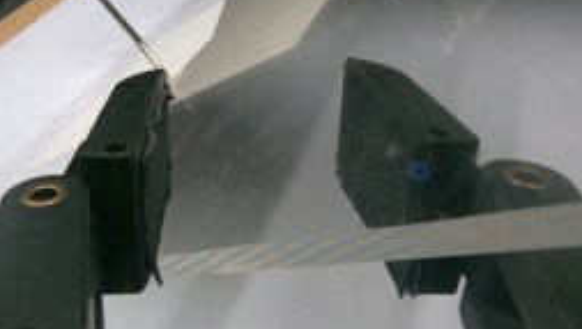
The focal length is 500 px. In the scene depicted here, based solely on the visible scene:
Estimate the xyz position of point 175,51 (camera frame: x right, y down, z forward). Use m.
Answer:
(-0.089, -0.087, 0.375)

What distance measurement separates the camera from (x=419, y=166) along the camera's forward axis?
8.0cm

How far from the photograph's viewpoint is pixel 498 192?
0.077 metres

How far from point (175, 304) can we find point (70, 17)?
361 millimetres

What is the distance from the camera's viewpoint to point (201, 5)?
432 millimetres

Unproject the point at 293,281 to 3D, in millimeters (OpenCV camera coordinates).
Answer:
(0, 49, 215)

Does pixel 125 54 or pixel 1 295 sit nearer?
pixel 1 295

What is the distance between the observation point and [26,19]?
51.8 cm

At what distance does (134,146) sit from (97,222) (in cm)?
1.4

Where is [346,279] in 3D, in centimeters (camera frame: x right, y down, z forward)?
(2.2, 4.7, 21.3)

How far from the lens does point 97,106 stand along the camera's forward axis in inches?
13.14

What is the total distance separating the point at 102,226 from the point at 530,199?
0.065 meters

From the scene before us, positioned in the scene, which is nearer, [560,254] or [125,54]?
[560,254]

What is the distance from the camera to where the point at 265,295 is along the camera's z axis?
212mm

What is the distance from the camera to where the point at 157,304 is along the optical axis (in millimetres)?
214

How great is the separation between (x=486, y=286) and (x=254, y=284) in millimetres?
152

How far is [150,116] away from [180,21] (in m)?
0.342

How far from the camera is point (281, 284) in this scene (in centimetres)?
21.5

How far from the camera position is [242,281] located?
0.218 meters

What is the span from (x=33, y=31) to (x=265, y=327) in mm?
395
